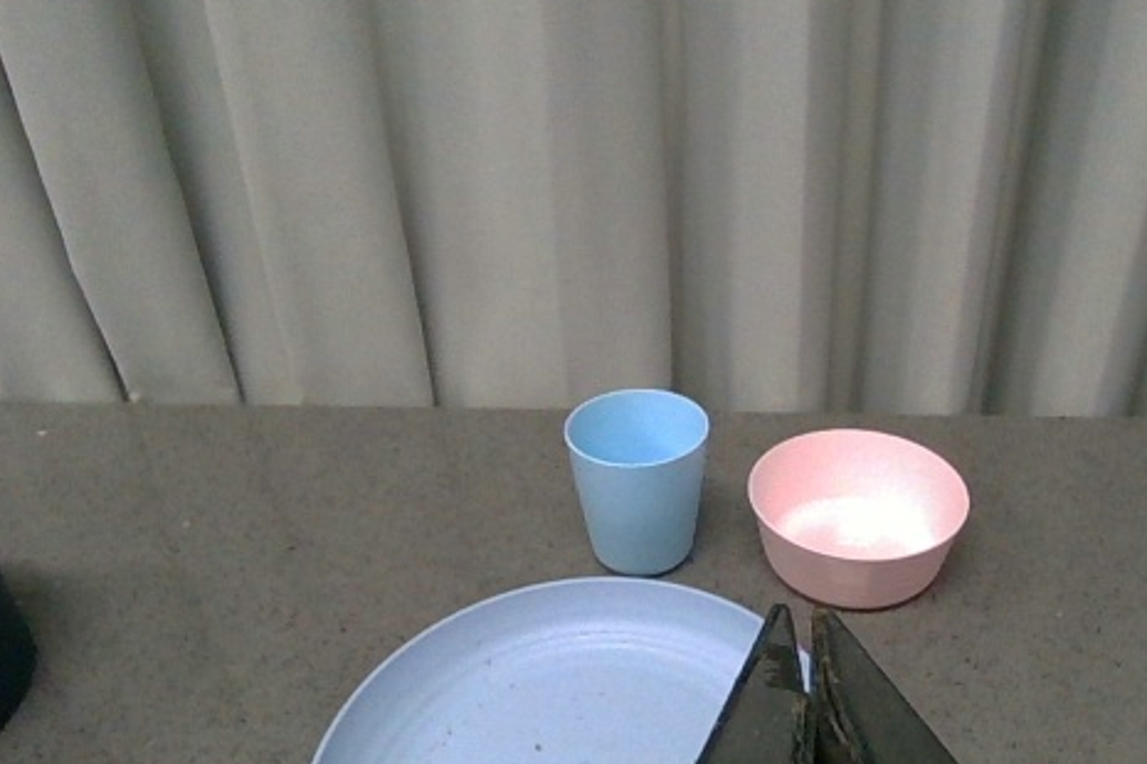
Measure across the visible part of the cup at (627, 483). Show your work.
Real span: about 6.5 cm
Endpoints: (575, 483), (701, 483)
Span in pixels = 701 - 575 = 126 px
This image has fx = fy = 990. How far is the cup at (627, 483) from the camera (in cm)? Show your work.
Distance from the camera = focal length * real span / span in pixels = 990 * 6.5 / 126 = 51.1 cm
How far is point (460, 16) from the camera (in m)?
0.57
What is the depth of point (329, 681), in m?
0.48
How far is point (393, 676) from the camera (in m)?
0.44
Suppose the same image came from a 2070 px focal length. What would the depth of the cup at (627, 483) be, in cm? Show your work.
Distance from the camera = focal length * real span / span in pixels = 2070 * 6.5 / 126 = 106.8 cm
